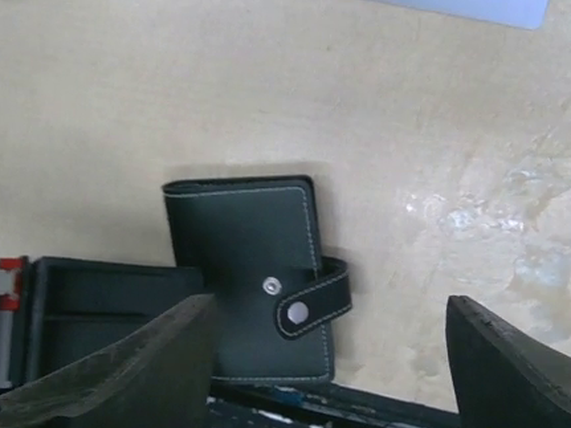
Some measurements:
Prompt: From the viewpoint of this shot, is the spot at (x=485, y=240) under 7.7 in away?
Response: No

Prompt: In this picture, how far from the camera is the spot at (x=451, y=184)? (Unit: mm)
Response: ~250 mm

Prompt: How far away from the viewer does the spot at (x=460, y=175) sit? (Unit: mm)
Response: ~248 mm

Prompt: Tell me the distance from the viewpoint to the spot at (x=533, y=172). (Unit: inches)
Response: ~9.4 in

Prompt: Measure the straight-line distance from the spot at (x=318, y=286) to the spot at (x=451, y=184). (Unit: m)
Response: ~0.075 m

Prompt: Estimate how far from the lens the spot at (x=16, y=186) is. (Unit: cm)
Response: ~32.2 cm

